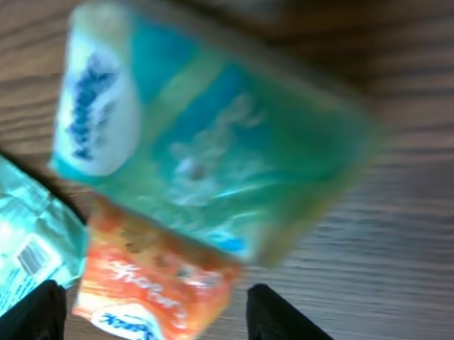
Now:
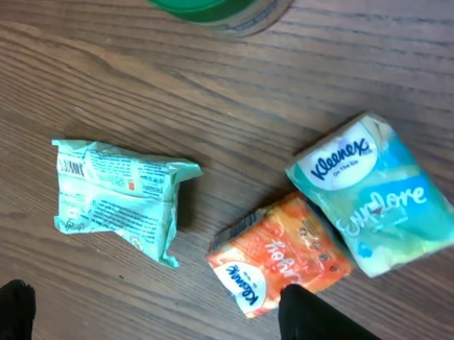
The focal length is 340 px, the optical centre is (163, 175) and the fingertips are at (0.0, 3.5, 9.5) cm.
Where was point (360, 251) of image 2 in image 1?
[225, 245]
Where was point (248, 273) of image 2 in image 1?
[131, 314]
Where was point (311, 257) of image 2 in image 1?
[171, 278]
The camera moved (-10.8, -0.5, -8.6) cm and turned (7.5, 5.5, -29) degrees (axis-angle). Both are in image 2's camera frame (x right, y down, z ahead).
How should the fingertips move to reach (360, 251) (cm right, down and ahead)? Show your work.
Match in image 1: (225, 245)
Lens distortion: small
Corrected for the turn = (225, 245) rotated by (-7.5, -5.5, 29) degrees = (141, 305)
Parallax in x = 141 - 360 = -219 px
Pixels from centre = 141 - 163 = -22 px
Depth = (focal length × move right - pixels from centre × move ahead) / parallax = (340 × (-10.8) - (-22) × (-8.6)) / (-219) = (-3672 - 189.2) / (-219) = -3861.2 / (-219) = 17.6 cm
Right of the camera = (x - centre x) × depth / focal length = (360 - 163) × 17.6 / 340 = 10.2 cm
Down from the camera = (y - centre y) × depth / focal length = (251 - 175) × 17.6 / 340 = 3.9 cm
From the fingertips = (right, down, depth) - fingertips = (10.2, 3.9, 17.6) - (0.0, 3.5, 9.5) = (10.2, 0.4, 8.1) cm
Would closing now pinch that exact spot? no
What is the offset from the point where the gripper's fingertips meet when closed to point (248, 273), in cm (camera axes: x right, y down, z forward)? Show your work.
Match in image 1: (131, 314)
Lens distortion: small
Corrected for the turn = (131, 314) rotated by (-7.5, -5.5, 29) degrees = (15, 326)
Parallax in x = 15 - 248 = -233 px
Pixels from centre = 15 - 163 = -148 px
Depth = (focal length × move right - pixels from centre × move ahead) / parallax = (340 × (-10.8) - (-148) × (-8.6)) / (-233) = (-3672 - 1272.8) / (-233) = -4944.8 / (-233) = 21.2 cm
Right of the camera = (x - centre x) × depth / focal length = (248 - 163) × 21.2 / 340 = 5.3 cm
Down from the camera = (y - centre y) × depth / focal length = (273 - 175) × 21.2 / 340 = 6.1 cm
From the fingertips = (right, down, depth) - fingertips = (5.3, 6.1, 21.2) - (0.0, 3.5, 9.5) = (5.3, 2.6, 11.7) cm
Would closing now pinch that exact spot? no
